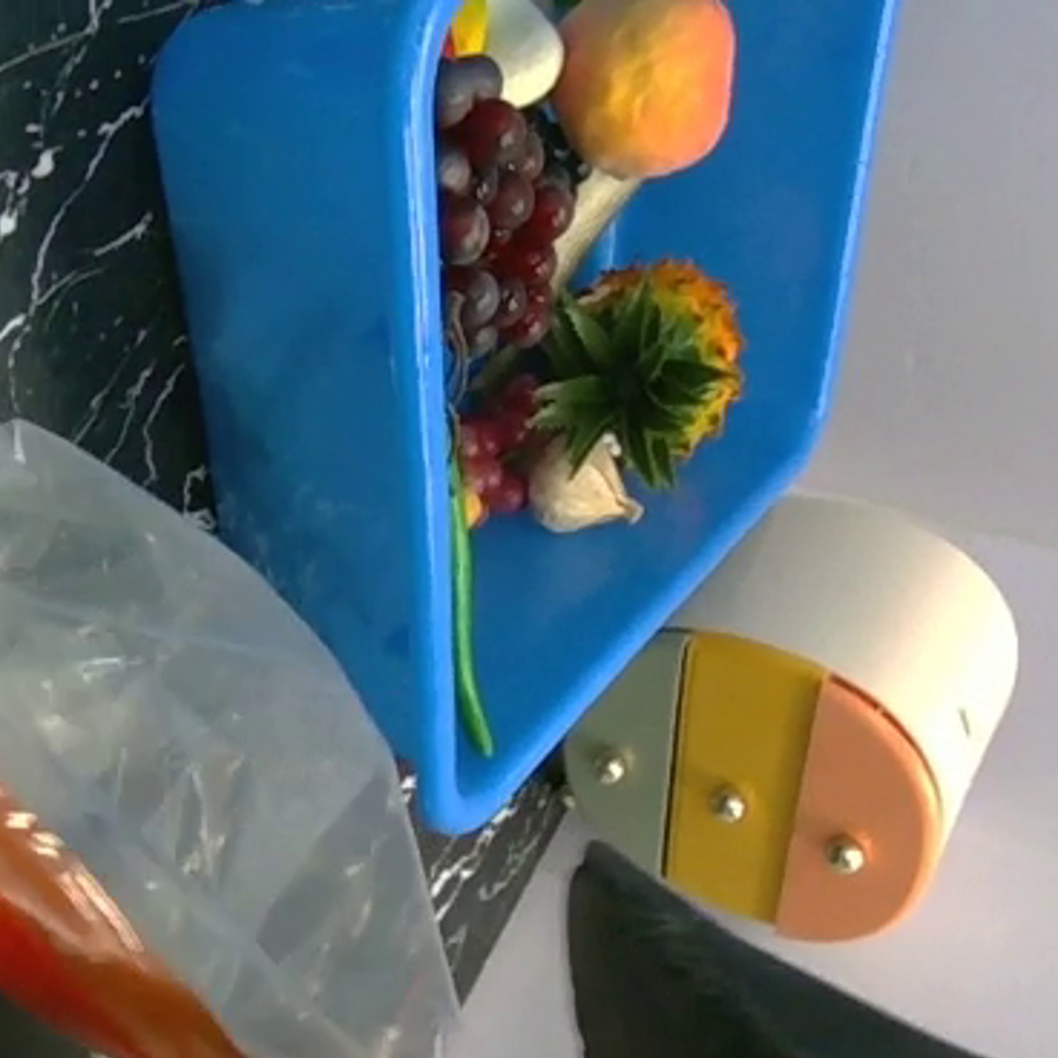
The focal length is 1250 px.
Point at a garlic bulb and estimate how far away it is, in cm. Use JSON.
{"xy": [579, 490], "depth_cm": 58.3}
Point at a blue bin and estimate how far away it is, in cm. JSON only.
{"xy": [291, 93], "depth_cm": 34.4}
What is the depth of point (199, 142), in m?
0.380
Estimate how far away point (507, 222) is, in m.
0.425
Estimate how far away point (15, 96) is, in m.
0.359
